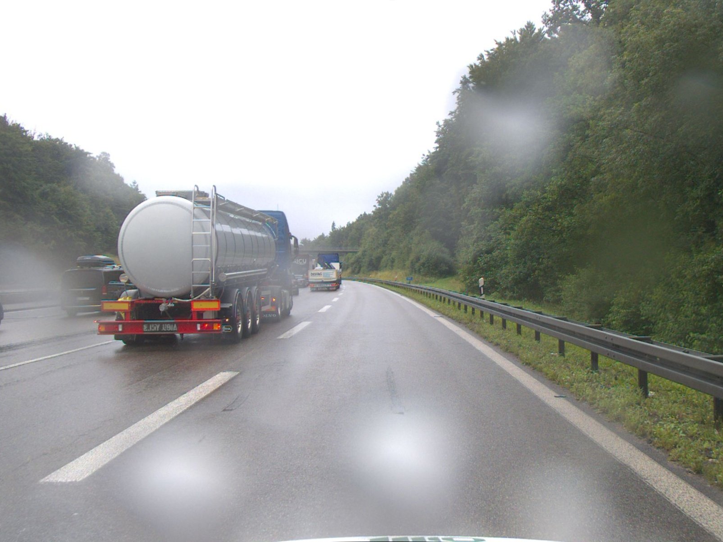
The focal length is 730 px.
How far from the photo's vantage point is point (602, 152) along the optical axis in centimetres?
2591

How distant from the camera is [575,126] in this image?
110 ft

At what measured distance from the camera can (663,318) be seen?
65.3ft

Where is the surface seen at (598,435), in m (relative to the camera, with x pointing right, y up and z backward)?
(2.22, -1.47, -6.77)

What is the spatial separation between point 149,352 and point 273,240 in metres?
10.2

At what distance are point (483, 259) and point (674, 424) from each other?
39999mm

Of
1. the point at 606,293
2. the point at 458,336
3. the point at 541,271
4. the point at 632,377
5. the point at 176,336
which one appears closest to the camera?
the point at 632,377

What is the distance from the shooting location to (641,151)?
1796cm

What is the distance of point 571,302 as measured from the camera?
2814cm

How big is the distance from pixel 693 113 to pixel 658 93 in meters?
1.37

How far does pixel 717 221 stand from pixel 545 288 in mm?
19589

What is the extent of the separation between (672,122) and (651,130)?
68cm

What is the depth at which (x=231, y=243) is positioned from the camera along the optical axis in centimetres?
1651

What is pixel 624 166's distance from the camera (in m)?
19.1

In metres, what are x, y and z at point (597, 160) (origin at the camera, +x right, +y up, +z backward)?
(8.43, 3.78, -25.78)

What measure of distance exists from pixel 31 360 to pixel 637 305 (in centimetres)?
1728

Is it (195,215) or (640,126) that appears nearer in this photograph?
(195,215)

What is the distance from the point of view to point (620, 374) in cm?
1004

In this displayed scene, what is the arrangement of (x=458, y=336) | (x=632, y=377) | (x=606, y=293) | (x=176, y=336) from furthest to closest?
1. (x=606, y=293)
2. (x=458, y=336)
3. (x=176, y=336)
4. (x=632, y=377)

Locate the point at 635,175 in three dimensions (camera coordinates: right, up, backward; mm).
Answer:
(8091, 2694, -21255)

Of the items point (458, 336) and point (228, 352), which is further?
point (458, 336)

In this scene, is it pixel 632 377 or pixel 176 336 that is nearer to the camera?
pixel 632 377

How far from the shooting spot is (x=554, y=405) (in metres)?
8.24
